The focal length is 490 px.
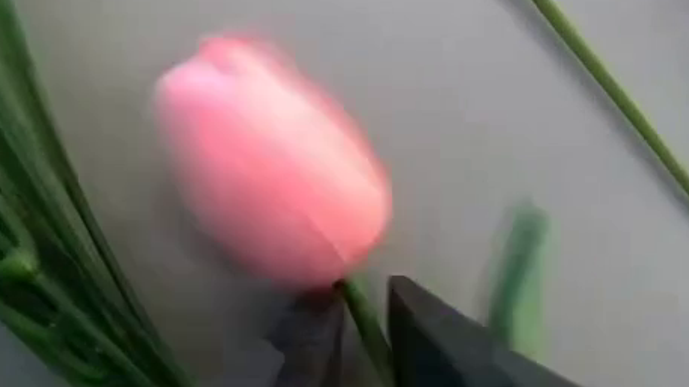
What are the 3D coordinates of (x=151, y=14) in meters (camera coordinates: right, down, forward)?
(-0.038, -0.035, 0.096)

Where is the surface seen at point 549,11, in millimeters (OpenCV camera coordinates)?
(59, -52, 145)

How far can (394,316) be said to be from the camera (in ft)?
0.304

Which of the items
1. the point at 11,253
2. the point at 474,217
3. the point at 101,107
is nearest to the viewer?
the point at 11,253

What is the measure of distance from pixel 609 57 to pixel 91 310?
159 mm

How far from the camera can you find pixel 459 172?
0.123 meters

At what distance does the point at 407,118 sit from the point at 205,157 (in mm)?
53

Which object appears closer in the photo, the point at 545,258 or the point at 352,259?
the point at 352,259

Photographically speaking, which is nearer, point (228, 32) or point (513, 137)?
point (228, 32)

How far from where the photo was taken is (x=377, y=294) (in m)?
0.105

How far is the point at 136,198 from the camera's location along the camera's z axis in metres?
0.085

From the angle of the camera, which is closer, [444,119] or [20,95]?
[20,95]

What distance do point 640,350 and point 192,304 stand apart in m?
0.129

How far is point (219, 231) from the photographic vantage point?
8.7 cm

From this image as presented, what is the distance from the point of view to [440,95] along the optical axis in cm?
12.5

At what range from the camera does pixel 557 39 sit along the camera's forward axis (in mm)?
147

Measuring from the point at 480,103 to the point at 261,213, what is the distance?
72 millimetres

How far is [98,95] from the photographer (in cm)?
8.6

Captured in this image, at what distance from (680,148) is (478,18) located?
8.7cm

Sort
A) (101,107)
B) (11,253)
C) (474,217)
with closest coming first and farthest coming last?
(11,253) → (101,107) → (474,217)

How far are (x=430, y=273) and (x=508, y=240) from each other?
0.026 m

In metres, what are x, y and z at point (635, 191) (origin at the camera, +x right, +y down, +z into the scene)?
(0.088, 0.000, 0.152)

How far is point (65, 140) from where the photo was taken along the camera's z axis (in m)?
0.081
